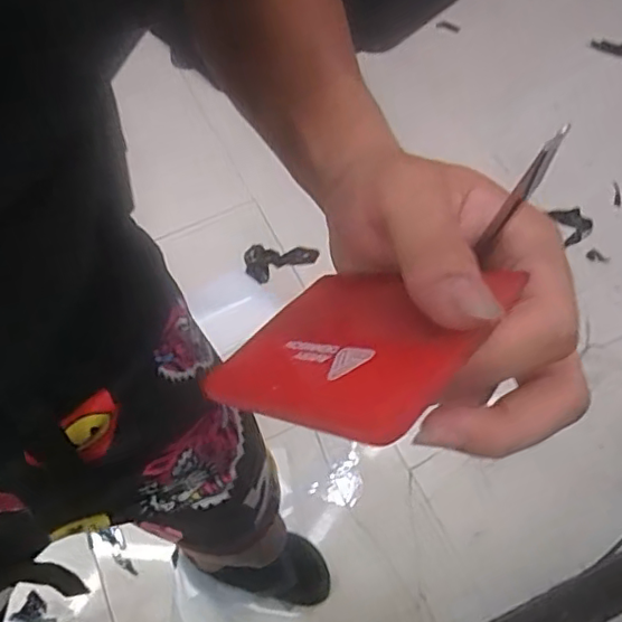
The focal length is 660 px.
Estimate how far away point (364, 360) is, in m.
0.215
